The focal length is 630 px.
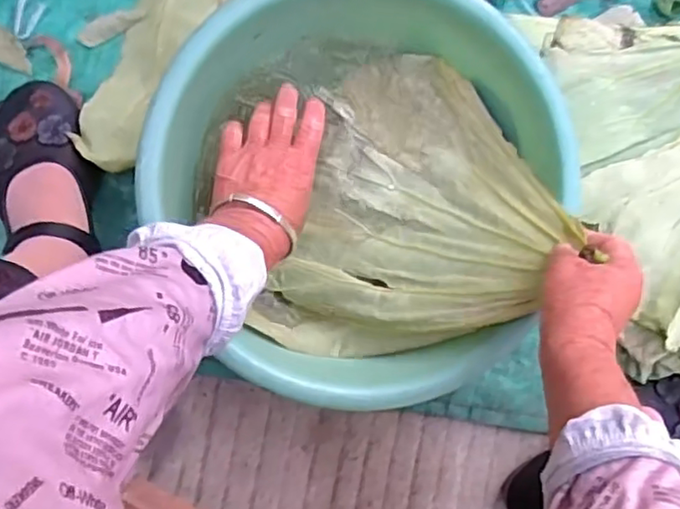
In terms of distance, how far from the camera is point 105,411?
0.869 feet

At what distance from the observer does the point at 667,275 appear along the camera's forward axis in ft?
1.917

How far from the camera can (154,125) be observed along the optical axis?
1.542ft

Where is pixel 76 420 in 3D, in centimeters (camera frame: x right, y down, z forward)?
(-10.5, 6.6, 25.2)

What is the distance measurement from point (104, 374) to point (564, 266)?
313mm

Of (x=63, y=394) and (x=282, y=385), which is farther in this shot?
(x=282, y=385)

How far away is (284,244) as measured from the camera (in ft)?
1.504

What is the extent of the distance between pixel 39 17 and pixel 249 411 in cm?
39.9

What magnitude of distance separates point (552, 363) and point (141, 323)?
251 millimetres

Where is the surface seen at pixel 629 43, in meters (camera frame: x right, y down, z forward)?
(0.272, -0.198, 0.596)

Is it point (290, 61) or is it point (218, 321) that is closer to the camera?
point (218, 321)

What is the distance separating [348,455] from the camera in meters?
0.602

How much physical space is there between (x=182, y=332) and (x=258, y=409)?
28.5 cm

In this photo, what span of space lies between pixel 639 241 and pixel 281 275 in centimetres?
33.4

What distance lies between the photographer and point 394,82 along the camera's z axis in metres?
0.578

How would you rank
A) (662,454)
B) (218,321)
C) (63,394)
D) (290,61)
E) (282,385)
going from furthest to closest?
(290,61), (282,385), (218,321), (662,454), (63,394)

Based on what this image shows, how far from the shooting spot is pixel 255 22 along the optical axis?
500 mm

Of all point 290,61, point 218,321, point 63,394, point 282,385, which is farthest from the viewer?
point 290,61

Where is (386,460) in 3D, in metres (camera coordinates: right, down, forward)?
(0.045, 0.198, 0.607)

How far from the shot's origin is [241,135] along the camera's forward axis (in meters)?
0.492

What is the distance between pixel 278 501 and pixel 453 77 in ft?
1.385

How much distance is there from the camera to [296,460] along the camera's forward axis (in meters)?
0.594

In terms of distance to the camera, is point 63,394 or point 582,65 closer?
point 63,394
